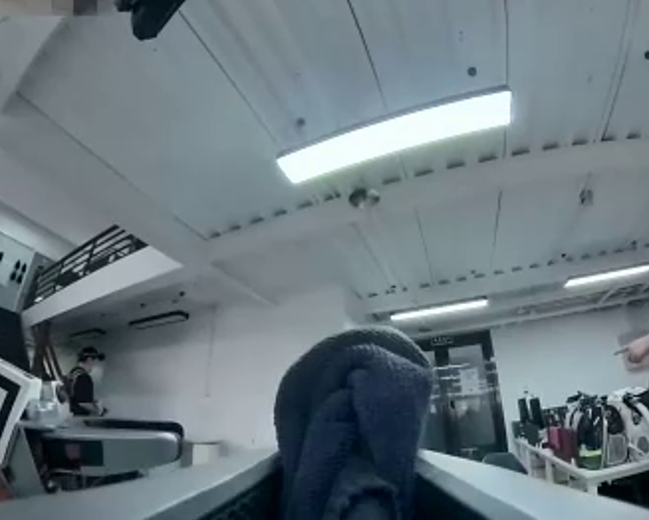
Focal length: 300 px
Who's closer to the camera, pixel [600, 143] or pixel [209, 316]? pixel [600, 143]
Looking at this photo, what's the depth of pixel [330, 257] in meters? 3.17 m
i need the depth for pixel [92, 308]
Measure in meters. 3.75 m
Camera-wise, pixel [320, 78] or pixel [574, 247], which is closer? pixel [320, 78]
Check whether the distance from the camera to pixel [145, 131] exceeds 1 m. yes
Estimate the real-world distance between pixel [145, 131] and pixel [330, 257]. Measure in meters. 2.02 m
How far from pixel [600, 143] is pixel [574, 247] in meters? 1.73 m
